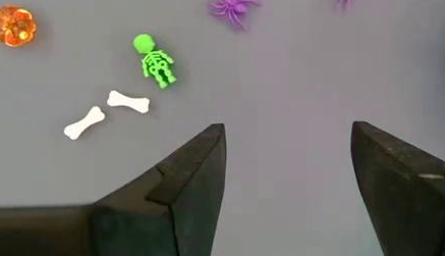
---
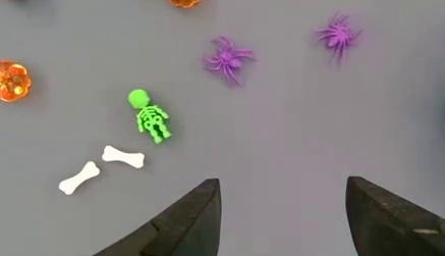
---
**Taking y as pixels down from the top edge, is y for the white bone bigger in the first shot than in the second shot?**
no

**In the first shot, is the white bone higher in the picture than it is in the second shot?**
yes

